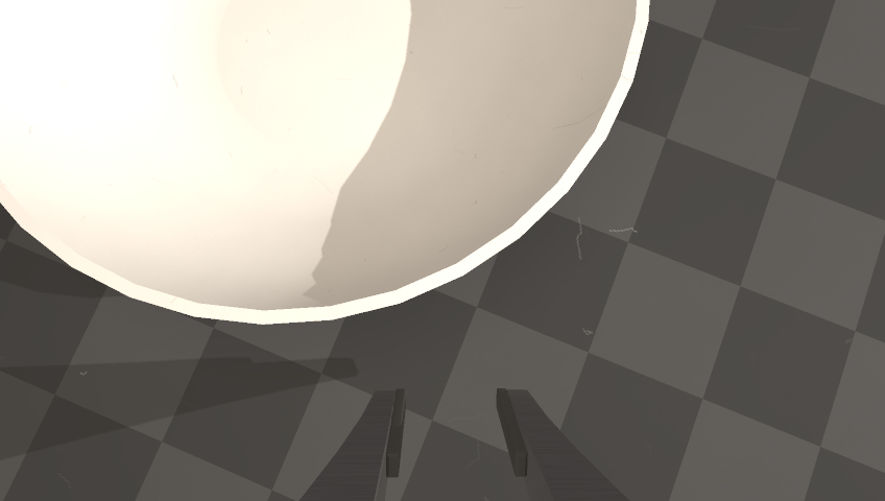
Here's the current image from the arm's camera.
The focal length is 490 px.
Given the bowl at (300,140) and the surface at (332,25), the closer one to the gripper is the bowl at (300,140).
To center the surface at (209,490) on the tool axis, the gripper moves 0.070 m to the left and 0.039 m down.
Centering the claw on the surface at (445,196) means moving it 0.001 m to the left and 0.045 m up.
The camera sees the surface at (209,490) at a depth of 0.142 m.
